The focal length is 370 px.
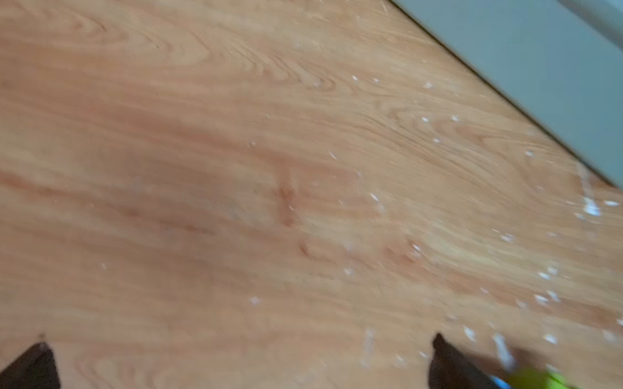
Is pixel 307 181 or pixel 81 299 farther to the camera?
pixel 307 181

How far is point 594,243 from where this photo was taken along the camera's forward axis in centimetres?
33.1

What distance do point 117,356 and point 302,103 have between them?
0.668 feet

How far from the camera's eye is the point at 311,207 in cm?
26.6

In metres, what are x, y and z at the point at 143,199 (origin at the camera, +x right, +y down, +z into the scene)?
(-0.111, 0.003, 0.230)

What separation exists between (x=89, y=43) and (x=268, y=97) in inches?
5.65

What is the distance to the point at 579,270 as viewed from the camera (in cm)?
32.0

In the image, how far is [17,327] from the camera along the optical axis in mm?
188

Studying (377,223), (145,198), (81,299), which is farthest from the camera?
(377,223)

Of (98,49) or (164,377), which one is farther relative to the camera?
(98,49)

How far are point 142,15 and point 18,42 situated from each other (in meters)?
0.094

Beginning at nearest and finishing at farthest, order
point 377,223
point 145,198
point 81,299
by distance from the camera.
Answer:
point 81,299 → point 145,198 → point 377,223

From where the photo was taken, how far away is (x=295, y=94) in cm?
28.8

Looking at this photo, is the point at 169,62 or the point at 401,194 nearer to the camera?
the point at 169,62

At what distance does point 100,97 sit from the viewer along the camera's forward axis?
0.237 meters

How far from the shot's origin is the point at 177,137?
24.8 cm

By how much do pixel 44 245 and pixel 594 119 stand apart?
0.385m

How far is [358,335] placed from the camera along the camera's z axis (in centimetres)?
25.3

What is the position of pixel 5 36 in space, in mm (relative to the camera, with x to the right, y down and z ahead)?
(-226, -109, 225)

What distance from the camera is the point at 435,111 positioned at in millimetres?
324

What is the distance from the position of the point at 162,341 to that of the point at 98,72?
181 mm

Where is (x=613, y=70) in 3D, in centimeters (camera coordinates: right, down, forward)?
(19.0, -7.7, 27.5)

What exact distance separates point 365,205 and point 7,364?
0.784 feet
